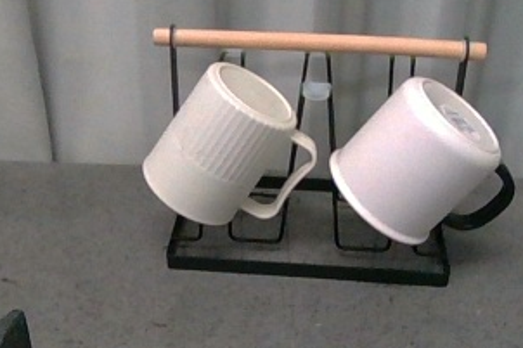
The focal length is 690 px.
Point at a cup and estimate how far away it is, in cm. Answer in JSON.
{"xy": [225, 139], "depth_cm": 47.8}
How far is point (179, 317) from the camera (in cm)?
51.1
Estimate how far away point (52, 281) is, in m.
0.546
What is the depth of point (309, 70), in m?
0.547
